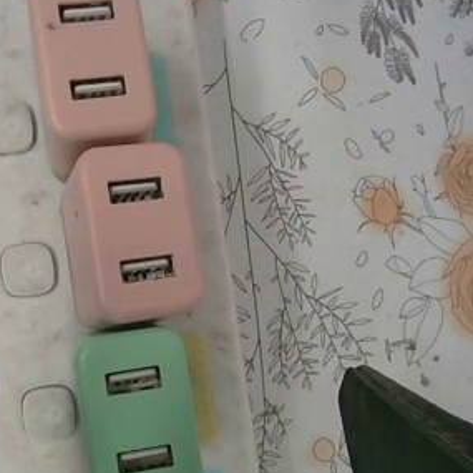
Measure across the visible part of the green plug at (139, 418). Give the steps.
Real span: about 2.6 cm
Edges: (81, 427), (194, 411)
Span in pixels = sqrt((194 - 81)^2 + (427 - 411)^2) = 114 px
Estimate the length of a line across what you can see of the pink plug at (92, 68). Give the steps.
Real span: about 2.5 cm
Edges: (38, 77), (148, 59)
Span in pixels = sqrt((148 - 38)^2 + (77 - 59)^2) = 111 px
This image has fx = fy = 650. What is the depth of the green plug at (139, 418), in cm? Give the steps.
Depth = focal length * real span / span in pixels = 650 * 2.6 / 114 = 14.8 cm
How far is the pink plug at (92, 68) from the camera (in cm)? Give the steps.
Depth = focal length * real span / span in pixels = 650 * 2.5 / 111 = 14.6 cm
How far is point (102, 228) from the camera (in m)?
0.145
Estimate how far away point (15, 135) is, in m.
0.189
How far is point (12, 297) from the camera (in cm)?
18.9
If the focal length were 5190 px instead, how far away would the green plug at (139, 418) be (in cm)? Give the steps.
Depth = focal length * real span / span in pixels = 5190 * 2.6 / 114 = 118.4 cm
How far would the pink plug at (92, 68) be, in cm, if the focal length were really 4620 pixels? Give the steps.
Depth = focal length * real span / span in pixels = 4620 * 2.5 / 111 = 104.1 cm
